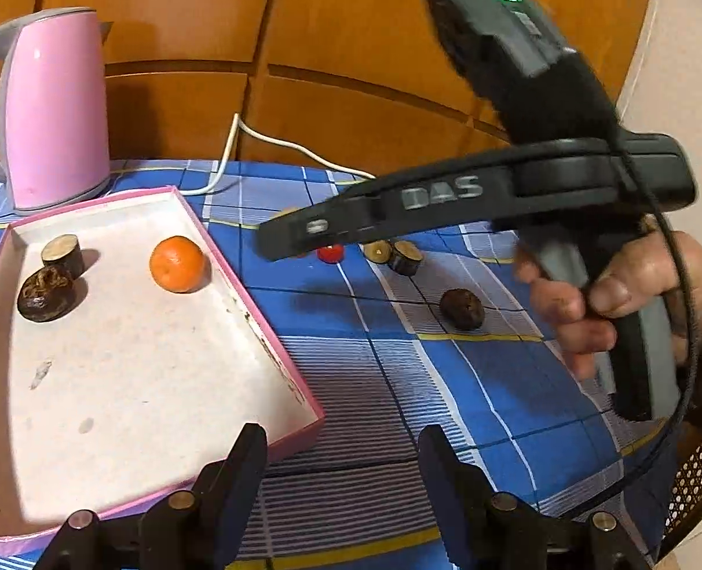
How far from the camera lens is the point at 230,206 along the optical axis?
0.389m

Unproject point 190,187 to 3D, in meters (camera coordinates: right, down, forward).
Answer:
(-0.199, -0.129, 0.407)

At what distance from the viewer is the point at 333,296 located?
305mm

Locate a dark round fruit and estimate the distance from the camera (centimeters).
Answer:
(461, 309), 31.4 centimeters

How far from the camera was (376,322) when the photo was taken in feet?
0.960

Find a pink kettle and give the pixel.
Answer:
[54,108]

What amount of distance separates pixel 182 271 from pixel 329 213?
0.492 feet

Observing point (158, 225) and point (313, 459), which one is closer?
point (313, 459)

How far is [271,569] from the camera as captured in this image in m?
0.117

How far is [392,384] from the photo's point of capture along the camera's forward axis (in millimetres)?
236

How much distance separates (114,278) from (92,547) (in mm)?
246

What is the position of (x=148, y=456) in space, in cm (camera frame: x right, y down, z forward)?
(-10.3, 8.3, 14.3)

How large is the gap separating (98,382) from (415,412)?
0.202m

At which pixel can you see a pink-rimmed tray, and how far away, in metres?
(146,374), 0.183 metres

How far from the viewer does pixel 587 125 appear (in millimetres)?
85

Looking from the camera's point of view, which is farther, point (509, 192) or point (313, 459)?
point (313, 459)

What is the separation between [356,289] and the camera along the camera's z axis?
1.060 ft

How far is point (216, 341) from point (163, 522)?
0.170 metres

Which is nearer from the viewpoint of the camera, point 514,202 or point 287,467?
point 514,202

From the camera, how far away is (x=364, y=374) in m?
0.237
